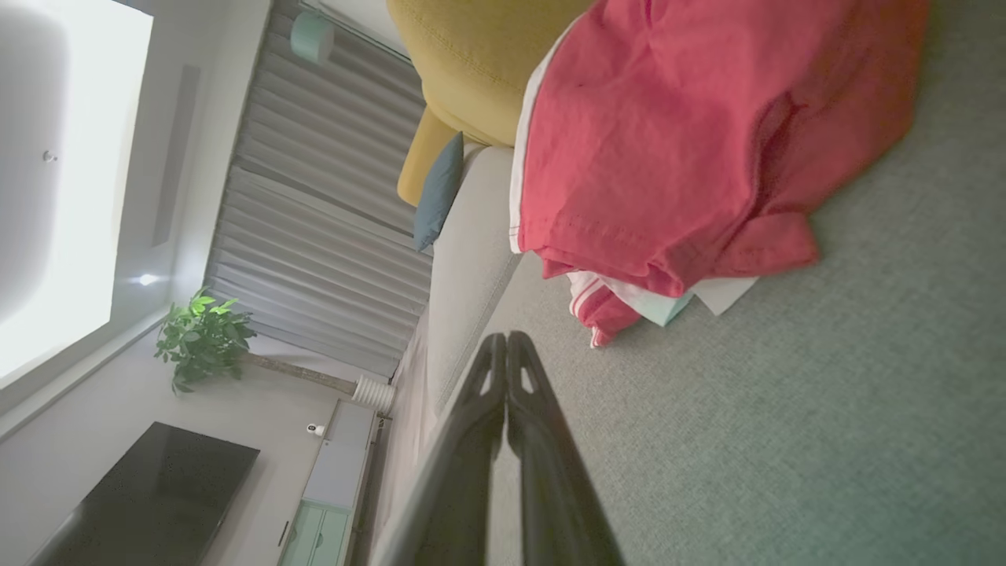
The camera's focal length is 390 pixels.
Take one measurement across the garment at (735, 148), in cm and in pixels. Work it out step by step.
Real span ≈ 17.6 cm
Edge pixels: (515, 148), (888, 148)
Span in pixels = 888 - 515 = 373 px
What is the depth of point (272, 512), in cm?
257.6
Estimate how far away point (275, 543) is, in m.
2.42
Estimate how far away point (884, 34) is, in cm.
11.5
